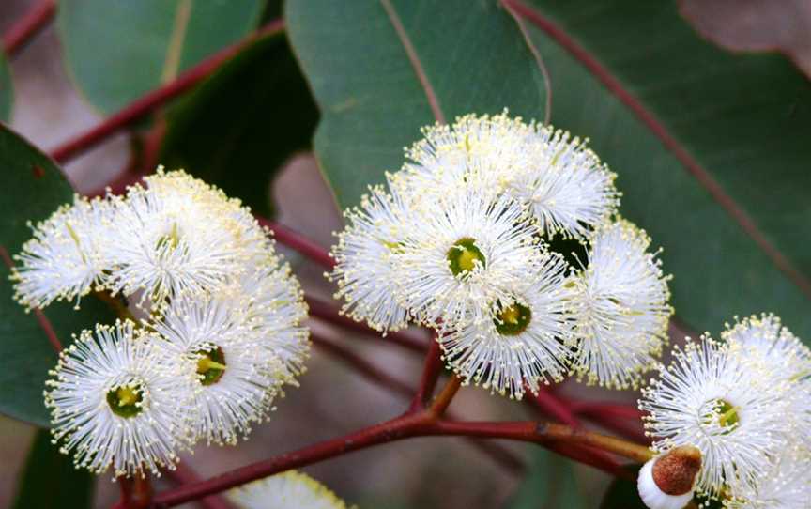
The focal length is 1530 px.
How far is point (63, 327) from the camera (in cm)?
24.9
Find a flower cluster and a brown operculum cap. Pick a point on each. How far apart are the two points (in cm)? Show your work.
Flower cluster: pixel (508, 259), depth: about 21.9 cm
Brown operculum cap: pixel (677, 470), depth: about 20.3 cm
Gap across the image: about 3.5 cm
Depth gap = 21.9 - 20.3 = 1.6 cm
Distance = sqrt(gap across the image^2 + depth gap^2) = sqrt(3.5^2 + 1.6^2) = 3.8 cm
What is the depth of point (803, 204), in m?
0.287
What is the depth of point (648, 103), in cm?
29.7
